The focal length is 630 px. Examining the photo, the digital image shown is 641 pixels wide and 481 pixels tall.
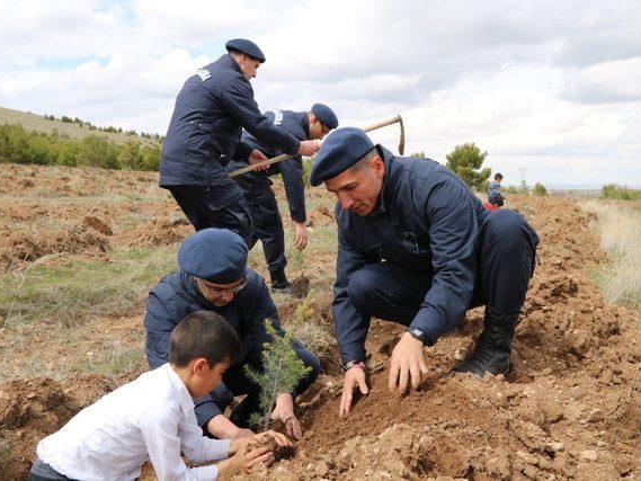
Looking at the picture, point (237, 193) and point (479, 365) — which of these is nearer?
point (479, 365)

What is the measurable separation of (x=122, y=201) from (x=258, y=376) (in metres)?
12.1

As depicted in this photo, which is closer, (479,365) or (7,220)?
(479,365)

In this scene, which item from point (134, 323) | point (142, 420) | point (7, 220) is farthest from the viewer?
point (7, 220)

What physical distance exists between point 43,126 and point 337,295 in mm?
60722

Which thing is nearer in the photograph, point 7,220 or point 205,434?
point 205,434

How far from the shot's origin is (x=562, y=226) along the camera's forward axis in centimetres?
1074

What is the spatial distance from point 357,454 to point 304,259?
5.29 m

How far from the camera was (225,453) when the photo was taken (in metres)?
2.65

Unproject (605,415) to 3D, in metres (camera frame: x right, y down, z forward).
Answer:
(1.25, 0.77, 2.77)

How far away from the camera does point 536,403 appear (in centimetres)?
272

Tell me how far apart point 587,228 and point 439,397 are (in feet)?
32.4

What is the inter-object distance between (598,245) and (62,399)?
8.21 meters

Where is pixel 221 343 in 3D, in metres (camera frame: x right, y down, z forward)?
(-0.37, 0.38, 2.36)

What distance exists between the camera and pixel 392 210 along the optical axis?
3.13 metres

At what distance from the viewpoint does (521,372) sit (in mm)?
3491

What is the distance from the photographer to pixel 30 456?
10.0 feet

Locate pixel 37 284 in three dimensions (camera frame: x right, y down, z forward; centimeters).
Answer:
(-278, 43, 628)

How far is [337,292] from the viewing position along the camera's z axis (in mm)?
3493

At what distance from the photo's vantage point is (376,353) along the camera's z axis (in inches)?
170

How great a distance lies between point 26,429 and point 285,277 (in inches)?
124

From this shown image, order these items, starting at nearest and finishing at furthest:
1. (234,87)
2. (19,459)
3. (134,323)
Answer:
(19,459)
(234,87)
(134,323)

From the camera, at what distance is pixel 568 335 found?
392cm
